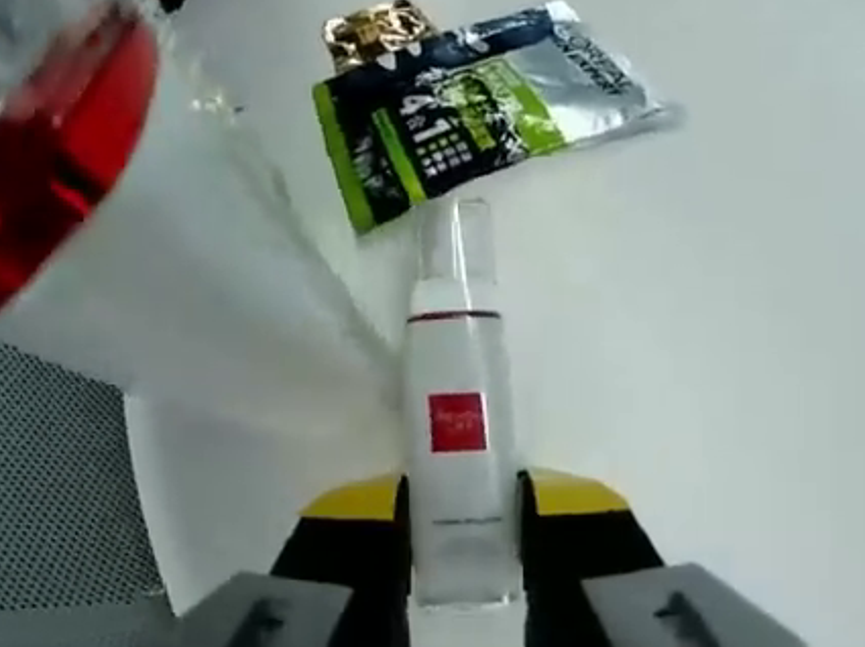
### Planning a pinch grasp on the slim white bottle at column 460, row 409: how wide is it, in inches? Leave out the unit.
1.1

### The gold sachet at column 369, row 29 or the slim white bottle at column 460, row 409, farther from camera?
gold sachet

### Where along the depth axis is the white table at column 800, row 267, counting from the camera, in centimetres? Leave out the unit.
13.8

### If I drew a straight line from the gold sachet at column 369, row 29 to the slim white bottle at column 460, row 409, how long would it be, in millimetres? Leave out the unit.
235

